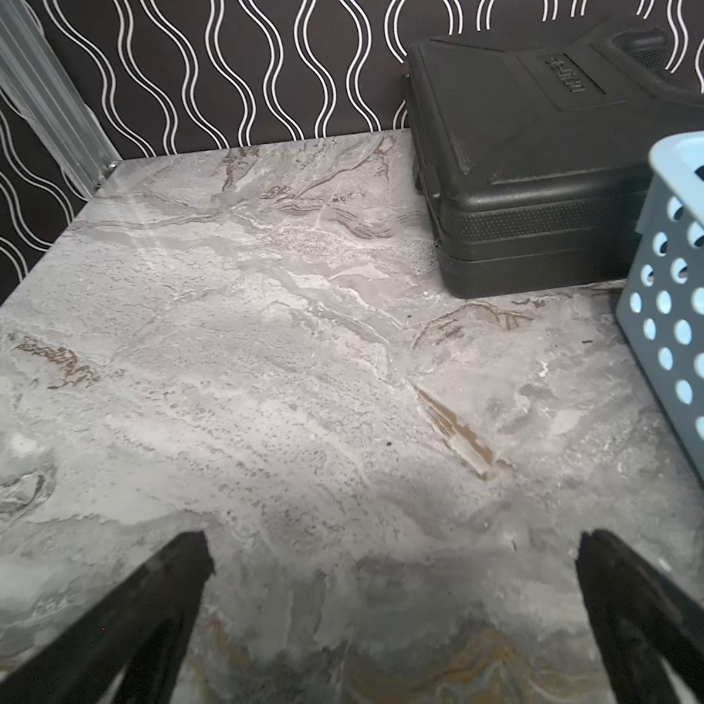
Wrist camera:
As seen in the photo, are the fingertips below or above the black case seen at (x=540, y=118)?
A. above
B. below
B
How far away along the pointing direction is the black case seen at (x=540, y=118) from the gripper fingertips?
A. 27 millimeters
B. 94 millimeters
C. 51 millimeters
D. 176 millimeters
D
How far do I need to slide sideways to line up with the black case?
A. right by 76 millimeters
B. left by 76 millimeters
A
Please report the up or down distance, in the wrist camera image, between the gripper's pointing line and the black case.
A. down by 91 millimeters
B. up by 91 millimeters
B
